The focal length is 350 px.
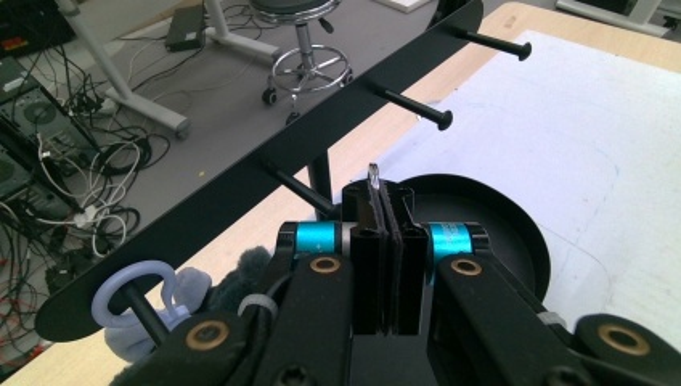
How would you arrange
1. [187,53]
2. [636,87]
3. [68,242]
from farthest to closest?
[187,53] → [68,242] → [636,87]

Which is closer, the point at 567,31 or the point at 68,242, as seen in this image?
the point at 567,31

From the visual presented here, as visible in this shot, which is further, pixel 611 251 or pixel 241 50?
pixel 241 50

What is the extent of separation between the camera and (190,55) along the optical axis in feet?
6.091

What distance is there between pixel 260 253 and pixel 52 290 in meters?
1.214

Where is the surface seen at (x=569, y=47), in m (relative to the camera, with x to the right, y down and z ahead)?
(0.329, -0.206, 0.492)

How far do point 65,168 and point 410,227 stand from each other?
1548mm

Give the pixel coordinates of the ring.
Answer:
[135,290]

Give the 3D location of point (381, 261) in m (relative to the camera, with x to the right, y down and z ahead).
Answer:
(0.010, 0.016, 0.082)

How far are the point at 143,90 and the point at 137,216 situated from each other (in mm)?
797

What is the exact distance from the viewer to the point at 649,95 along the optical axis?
1.366ft

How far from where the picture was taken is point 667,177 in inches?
13.47

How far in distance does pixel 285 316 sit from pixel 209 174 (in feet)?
4.369

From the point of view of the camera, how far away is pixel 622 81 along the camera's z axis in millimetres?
437

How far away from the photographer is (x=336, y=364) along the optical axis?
48mm

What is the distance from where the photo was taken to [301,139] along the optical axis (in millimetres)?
147

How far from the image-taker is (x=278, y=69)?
159.4 centimetres

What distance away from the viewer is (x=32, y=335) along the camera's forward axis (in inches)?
37.66
